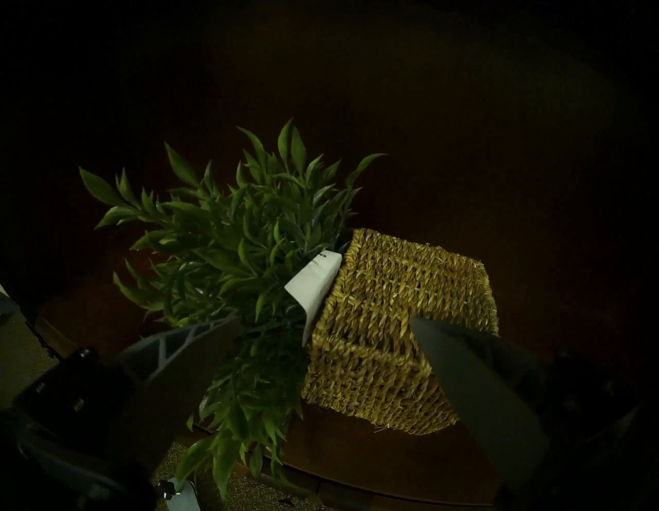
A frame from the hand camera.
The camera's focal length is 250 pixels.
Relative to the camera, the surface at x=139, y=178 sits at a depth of 0.421 meters.
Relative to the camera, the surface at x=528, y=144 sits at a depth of 0.232 meters.
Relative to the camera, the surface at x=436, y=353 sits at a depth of 0.092 meters.
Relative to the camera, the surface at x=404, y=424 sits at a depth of 0.192 meters.
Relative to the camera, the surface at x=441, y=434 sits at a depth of 0.205 meters.
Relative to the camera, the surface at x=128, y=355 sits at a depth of 0.062 meters.
